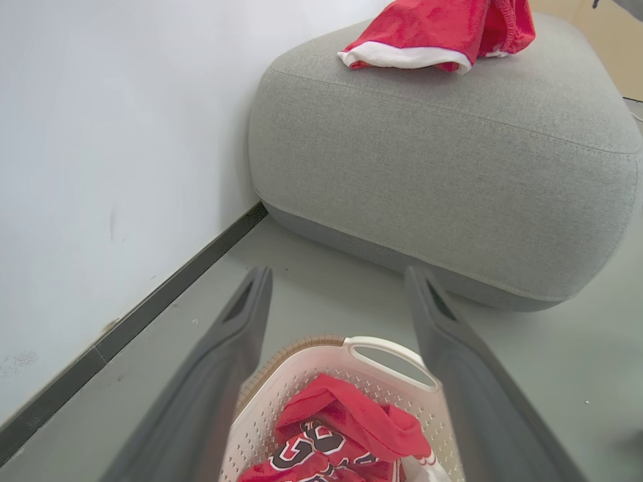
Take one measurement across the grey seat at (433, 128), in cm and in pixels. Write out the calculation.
True size ~ 51.9 cm
Opposite edges: (269, 67), (640, 205)
Size in pixels = sqrt((640 - 269)**2 + (205 - 67)**2) = 396 px
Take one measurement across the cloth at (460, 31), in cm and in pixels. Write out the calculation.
True size ~ 22.2 cm
Opposite edges: (365, 31), (534, 31)
Size in pixels = 534 - 365 = 169 px
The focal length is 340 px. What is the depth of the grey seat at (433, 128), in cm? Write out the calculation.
Distance = focal length * true size / size in pixels = 340 * 51.9 / 396 = 44.6 cm
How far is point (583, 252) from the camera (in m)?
0.409
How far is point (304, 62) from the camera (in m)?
0.486
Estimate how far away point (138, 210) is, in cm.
44.1
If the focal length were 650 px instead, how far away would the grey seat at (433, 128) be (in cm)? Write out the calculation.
Distance = focal length * true size / size in pixels = 650 * 51.9 / 396 = 85.2 cm
